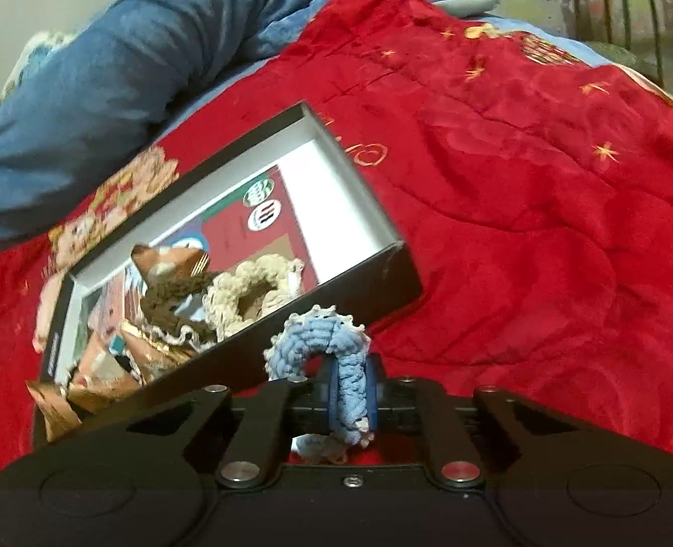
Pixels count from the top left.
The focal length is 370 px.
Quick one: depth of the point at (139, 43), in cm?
51.1 cm
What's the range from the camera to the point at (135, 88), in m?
0.561 m
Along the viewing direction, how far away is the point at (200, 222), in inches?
12.7 in
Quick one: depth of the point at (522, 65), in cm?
27.8 cm
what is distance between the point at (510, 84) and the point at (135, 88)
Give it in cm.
62.5 cm
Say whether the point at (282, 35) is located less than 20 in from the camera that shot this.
No
